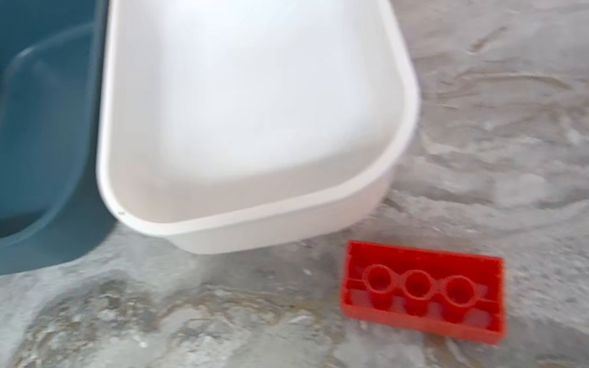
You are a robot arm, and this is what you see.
Prompt: What's the depth to the spot at (365, 232)? No need to be exact. Write numbers in words.
Response: twenty-seven centimetres

Prompt: The spot at (558, 260) is how far from the camera? No need to be exact. Write numbers in words.
Response: twenty-five centimetres

Prompt: Distance of the spot at (529, 337) relative to the spot at (558, 260)? No need to be exact. Write numbers in words.
Response: four centimetres

